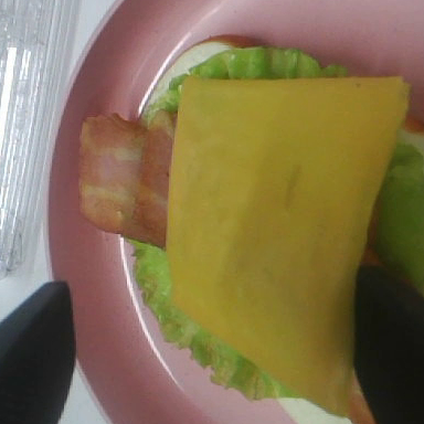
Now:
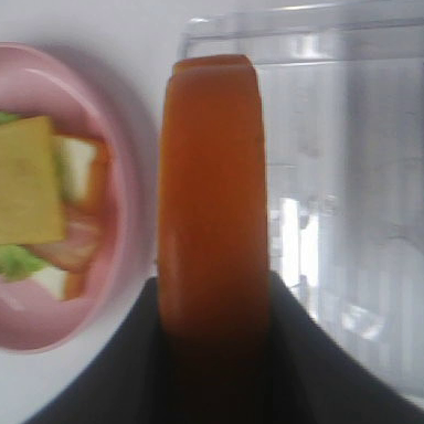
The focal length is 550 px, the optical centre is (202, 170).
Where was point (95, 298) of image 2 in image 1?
out of view
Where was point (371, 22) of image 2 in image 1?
out of view
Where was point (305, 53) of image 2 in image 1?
out of view
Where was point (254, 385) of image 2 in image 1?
on the gripper
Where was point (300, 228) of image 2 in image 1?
out of view
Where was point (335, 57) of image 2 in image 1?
out of view
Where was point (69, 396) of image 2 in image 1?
on the gripper
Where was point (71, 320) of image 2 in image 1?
out of view
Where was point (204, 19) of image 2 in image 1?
out of view
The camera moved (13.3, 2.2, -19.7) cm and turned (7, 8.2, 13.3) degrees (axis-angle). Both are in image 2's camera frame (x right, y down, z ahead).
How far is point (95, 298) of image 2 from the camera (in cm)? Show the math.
In image 1: out of view, so can't triangulate
Estimated depth: about 36.5 cm
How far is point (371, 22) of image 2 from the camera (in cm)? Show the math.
In image 1: out of view, so can't triangulate
Estimated depth: about 29.3 cm
